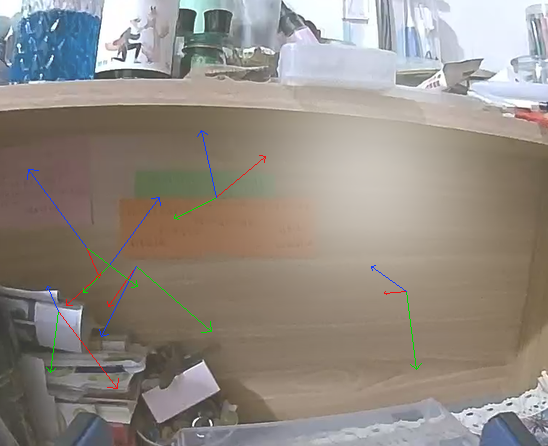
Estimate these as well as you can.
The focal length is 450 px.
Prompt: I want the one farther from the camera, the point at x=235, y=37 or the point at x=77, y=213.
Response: the point at x=77, y=213

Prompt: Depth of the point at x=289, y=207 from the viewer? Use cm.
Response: approximately 47cm

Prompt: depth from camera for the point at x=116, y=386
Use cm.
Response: approximately 34cm

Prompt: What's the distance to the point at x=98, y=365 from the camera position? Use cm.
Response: approximately 35cm

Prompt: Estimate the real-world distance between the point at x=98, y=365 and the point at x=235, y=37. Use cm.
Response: approximately 30cm

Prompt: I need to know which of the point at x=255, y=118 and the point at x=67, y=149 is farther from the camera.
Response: the point at x=67, y=149

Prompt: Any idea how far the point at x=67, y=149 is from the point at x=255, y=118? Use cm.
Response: approximately 24cm

